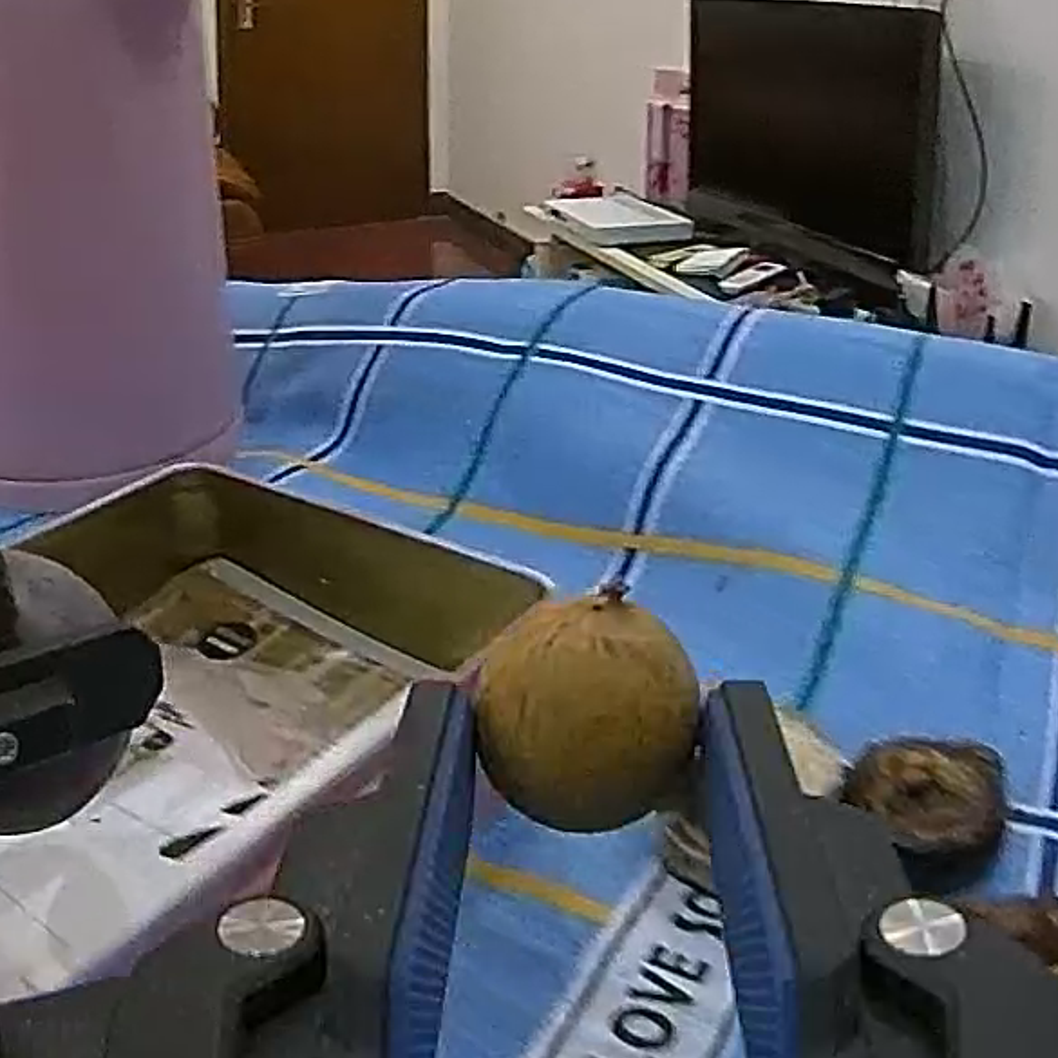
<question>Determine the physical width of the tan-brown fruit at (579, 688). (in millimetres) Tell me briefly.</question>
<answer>The estimated width of the tan-brown fruit at (579, 688) is 26 mm.</answer>
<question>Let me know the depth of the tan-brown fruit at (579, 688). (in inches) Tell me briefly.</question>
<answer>Relative to the camera, the tan-brown fruit at (579, 688) sits at a depth of 4.6 in.</answer>
